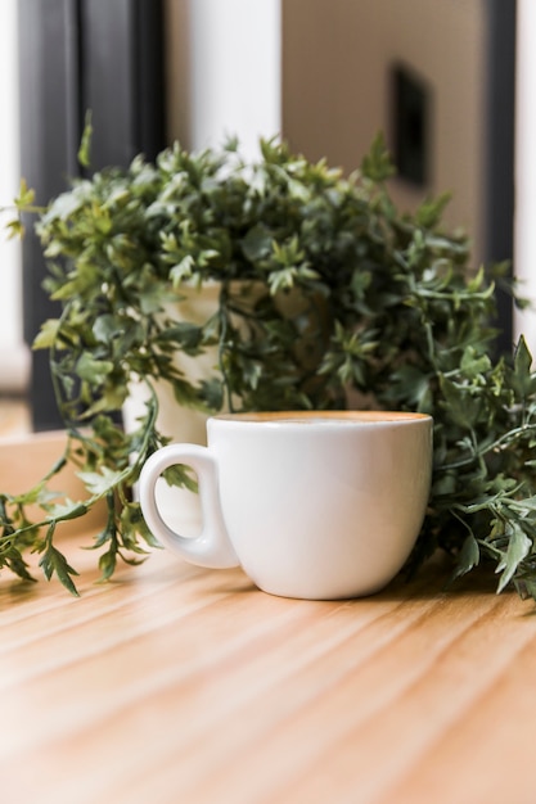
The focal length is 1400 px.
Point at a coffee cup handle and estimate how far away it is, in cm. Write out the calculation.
Position in the image: (210, 506)
Edges: (165, 447), (215, 568)
Size in the image = sqrt((215 - 165)^2 + (568 - 447)^2) = 131 px
Physical size: about 5.7 cm
Distance from the camera = focal length * physical size / size in the image = 1400 * 5.7 / 131 = 60.9 cm
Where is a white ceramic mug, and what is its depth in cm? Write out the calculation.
Position in the image: (302, 498)
Edges: (143, 504), (428, 493)
Size in the image = sqrt((428 - 143)^2 + (504 - 493)^2) = 285 px
Physical size: about 11.9 cm
Distance from the camera = focal length * physical size / size in the image = 1400 * 11.9 / 285 = 58.5 cm
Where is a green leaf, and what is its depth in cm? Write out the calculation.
Position in the image: (513, 554)
Edges: (500, 591), (522, 528)
Size in the image = sqrt((522 - 500)^2 + (591 - 528)^2) = 67 px
Physical size: about 2.7 cm
Distance from the camera = focal length * physical size / size in the image = 1400 * 2.7 / 67 = 56.4 cm
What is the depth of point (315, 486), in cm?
57.3
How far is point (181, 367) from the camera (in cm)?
70.2
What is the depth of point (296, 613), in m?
0.579
